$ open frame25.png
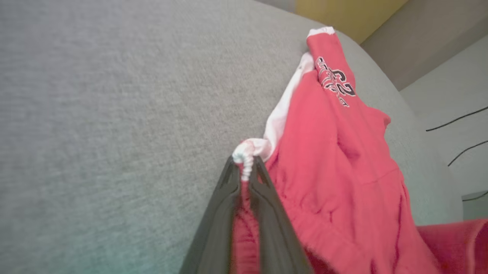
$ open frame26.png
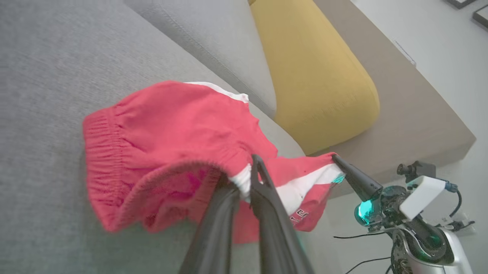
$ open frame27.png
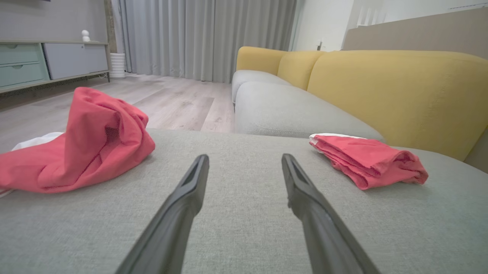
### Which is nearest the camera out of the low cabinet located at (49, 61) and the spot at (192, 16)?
low cabinet located at (49, 61)

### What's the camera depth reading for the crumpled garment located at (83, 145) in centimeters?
23.5

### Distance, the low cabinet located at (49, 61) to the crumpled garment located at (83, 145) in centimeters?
216.5

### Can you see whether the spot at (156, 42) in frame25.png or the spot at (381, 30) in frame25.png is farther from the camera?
spot at (381, 30) in frame25.png

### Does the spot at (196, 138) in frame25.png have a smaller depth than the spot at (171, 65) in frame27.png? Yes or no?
yes

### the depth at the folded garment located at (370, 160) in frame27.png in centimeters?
30.0

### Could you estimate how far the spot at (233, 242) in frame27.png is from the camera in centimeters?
19.5

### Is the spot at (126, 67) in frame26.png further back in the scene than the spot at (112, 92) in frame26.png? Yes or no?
yes

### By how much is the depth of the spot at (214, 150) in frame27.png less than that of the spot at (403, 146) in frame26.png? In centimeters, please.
29.6

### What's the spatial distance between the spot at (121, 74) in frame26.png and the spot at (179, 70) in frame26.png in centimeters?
11.2

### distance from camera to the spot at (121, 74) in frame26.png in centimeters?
19.6

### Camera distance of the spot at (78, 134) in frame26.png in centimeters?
13.9

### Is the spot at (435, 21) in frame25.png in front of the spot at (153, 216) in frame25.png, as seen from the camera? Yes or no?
no

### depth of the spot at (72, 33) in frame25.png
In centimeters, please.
10.1

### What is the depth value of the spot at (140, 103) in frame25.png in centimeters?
10.2

